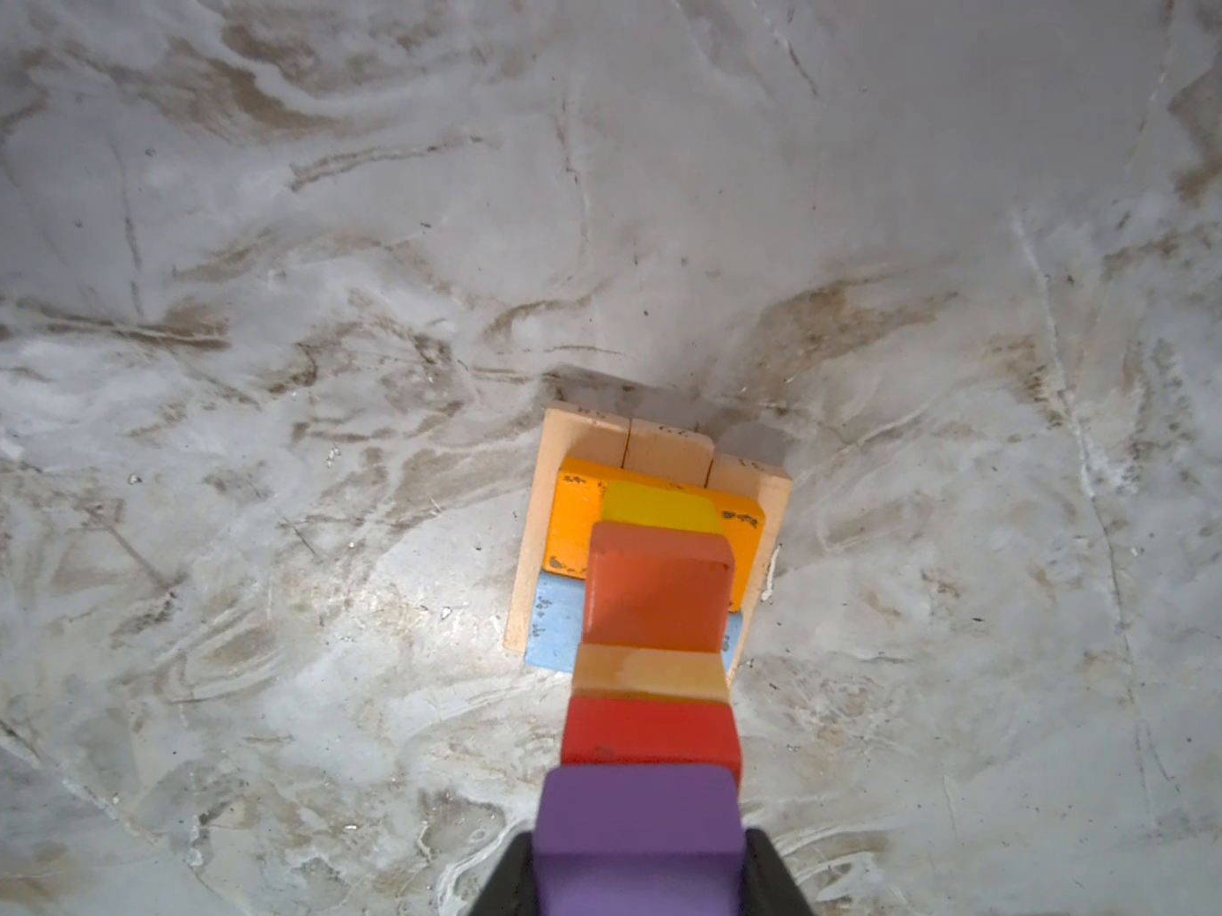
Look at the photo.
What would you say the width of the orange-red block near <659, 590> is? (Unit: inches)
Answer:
1.1
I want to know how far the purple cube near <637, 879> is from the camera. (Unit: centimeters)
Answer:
8.1
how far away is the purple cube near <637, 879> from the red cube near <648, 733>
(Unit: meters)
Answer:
0.024
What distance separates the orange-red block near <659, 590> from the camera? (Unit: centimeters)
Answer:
11.9
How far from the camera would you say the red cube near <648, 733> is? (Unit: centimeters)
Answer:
10.1
